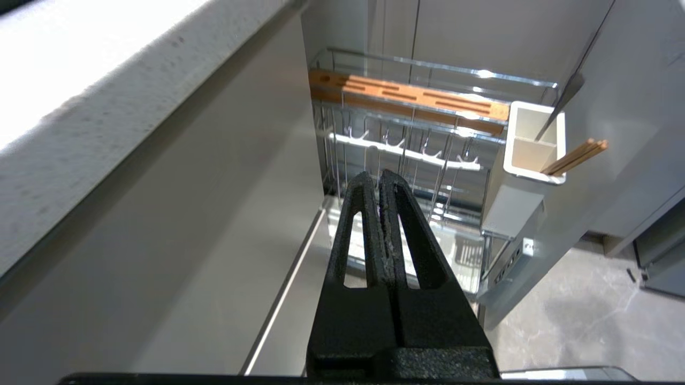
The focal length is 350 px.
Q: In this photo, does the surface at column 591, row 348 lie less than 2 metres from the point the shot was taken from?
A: yes
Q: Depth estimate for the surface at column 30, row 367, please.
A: 0.179 metres
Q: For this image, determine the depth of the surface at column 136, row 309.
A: 0.243 metres
